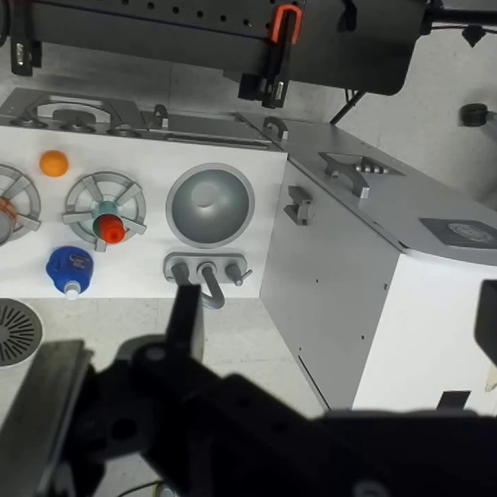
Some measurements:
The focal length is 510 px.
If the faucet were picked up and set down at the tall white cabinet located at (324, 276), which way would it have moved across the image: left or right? right
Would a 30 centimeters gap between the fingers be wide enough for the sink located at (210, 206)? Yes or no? yes
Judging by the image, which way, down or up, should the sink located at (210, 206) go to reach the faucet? down
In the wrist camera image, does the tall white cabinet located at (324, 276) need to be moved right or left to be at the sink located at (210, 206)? left
